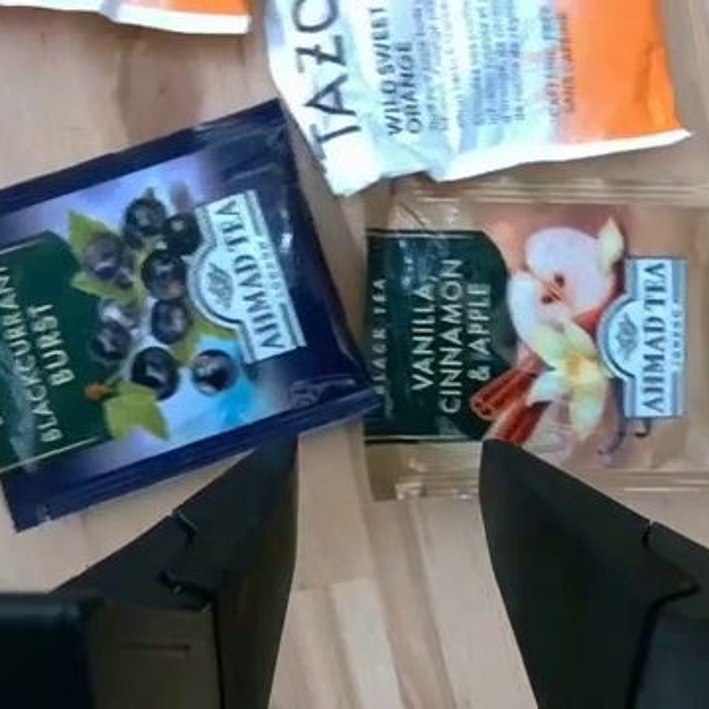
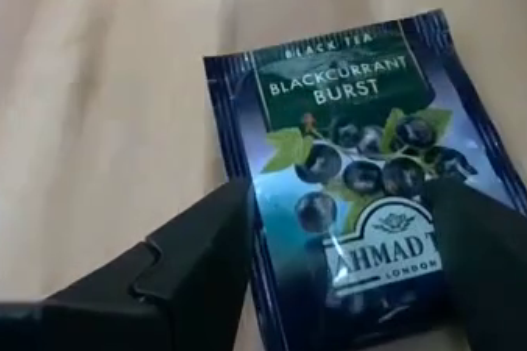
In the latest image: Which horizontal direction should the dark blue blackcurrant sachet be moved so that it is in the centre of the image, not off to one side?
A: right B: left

B

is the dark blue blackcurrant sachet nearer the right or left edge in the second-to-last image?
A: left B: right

A

